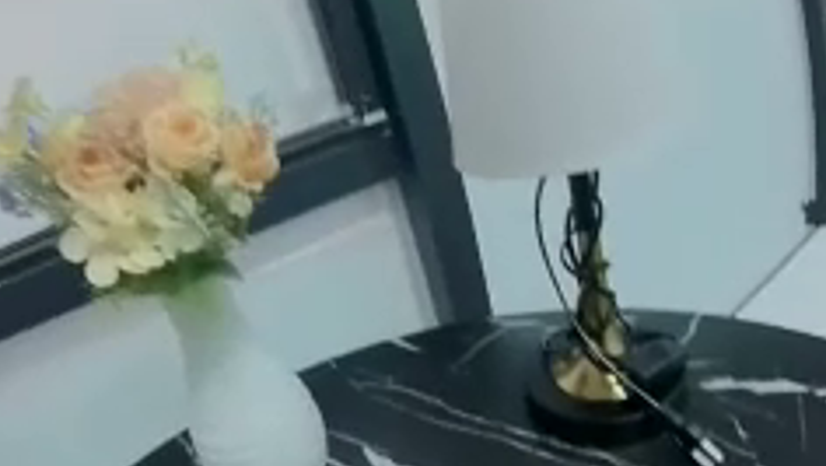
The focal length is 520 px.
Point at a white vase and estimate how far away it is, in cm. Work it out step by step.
Position in the image: (253, 425)
Edge pixels: (190, 399), (296, 377)
Size in the image = sqrt((296 - 190)^2 + (399 - 377)^2) = 108 px
Actual size ≈ 8.0 cm
Distance = focal length * actual size / size in the image = 520 * 8.0 / 108 = 38.5 cm
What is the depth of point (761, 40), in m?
1.249
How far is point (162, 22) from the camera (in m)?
0.653
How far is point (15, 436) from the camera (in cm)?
66.4
